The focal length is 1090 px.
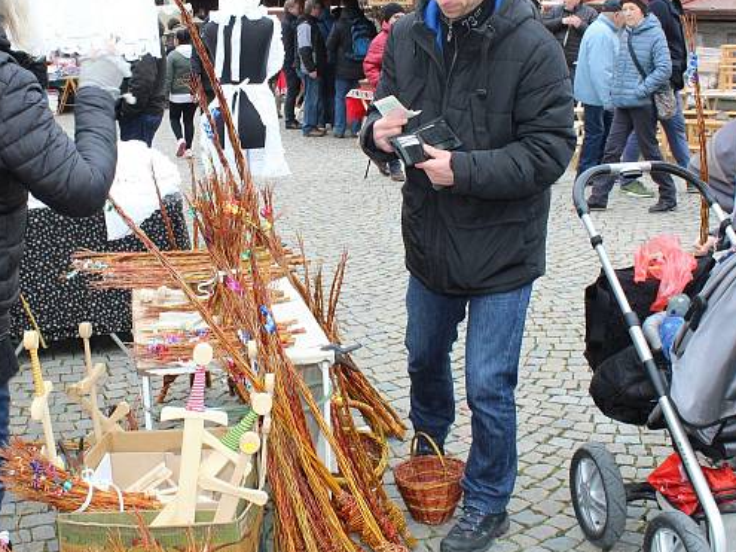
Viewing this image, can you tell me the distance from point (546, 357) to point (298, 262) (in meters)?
1.77

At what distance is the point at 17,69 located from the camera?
2633 mm

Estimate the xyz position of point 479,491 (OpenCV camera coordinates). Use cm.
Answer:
(37, 72, 367)

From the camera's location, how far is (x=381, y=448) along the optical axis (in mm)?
4168

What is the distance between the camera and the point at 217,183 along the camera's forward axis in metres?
3.95

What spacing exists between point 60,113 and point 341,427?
38.5 ft

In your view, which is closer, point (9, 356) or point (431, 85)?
point (9, 356)

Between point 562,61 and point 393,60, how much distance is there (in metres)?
0.57

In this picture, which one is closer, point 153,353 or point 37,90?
point 37,90

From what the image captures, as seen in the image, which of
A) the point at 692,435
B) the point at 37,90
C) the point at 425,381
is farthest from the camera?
the point at 425,381

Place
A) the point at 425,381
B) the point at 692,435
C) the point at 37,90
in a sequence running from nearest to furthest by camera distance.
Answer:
the point at 37,90
the point at 692,435
the point at 425,381

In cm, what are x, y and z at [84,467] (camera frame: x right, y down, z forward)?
(-79, 54, 303)

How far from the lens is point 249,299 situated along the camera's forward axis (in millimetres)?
3368

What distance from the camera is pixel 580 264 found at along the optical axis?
24.5 ft

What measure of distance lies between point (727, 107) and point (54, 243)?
8.02 meters

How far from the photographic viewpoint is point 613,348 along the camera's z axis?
3.77 m

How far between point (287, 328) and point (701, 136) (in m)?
2.13

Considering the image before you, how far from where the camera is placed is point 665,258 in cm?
378

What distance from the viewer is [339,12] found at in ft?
50.7

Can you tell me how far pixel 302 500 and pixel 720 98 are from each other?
9244 mm

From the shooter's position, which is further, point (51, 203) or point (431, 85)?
point (431, 85)

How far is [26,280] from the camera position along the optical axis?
5.43 meters

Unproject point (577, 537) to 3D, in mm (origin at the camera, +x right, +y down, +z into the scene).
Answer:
(716, 894, 3775)
